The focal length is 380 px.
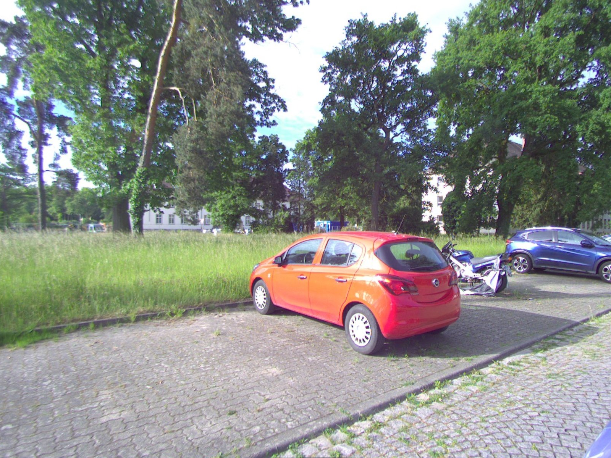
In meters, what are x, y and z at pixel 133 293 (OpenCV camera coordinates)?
(-3.04, 1.09, 6.89)

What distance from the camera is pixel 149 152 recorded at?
26.9m

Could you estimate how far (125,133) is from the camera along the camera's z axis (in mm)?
24423

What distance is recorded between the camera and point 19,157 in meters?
38.6

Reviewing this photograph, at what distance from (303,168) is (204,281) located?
45.2m

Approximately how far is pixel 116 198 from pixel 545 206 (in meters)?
48.0

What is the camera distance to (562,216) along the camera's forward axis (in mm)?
44725

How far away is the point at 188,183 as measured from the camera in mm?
21862

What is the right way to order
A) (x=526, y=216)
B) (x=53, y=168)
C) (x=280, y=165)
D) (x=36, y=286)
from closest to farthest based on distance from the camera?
(x=36, y=286)
(x=53, y=168)
(x=526, y=216)
(x=280, y=165)

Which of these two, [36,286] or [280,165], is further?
[280,165]

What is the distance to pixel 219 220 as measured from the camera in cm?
5203

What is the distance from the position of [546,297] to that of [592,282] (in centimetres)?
377

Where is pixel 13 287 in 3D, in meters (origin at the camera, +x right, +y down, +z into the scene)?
(-4.52, 0.88, 6.12)

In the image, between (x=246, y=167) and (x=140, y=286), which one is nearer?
(x=140, y=286)

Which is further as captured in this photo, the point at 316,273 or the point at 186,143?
the point at 186,143

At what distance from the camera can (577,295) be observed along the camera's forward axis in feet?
27.6

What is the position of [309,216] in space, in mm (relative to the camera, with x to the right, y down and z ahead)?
(635, -1648, 51582)

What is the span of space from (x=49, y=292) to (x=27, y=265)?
1.78 feet

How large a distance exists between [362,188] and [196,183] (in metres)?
19.3

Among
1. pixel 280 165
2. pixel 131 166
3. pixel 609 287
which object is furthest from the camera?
pixel 280 165

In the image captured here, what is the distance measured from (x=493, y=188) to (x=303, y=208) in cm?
2702

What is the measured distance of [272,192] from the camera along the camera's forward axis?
52313 mm

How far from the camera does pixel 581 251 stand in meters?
11.4
